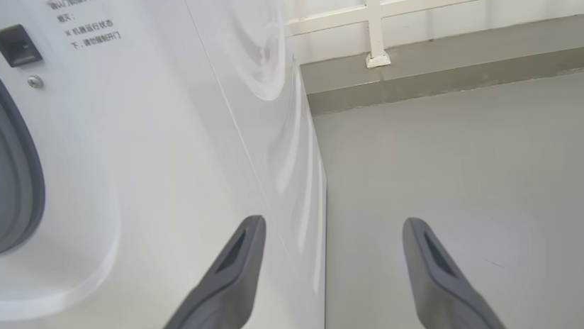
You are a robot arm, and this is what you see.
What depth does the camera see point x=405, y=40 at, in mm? 1010 millimetres
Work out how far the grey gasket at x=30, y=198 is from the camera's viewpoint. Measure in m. 0.287 metres
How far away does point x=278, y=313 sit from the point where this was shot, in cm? 33.0 centimetres
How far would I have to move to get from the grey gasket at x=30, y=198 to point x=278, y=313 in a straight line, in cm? 23.2 centimetres
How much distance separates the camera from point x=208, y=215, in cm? 25.7 centimetres
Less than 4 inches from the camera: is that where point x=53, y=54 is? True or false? False
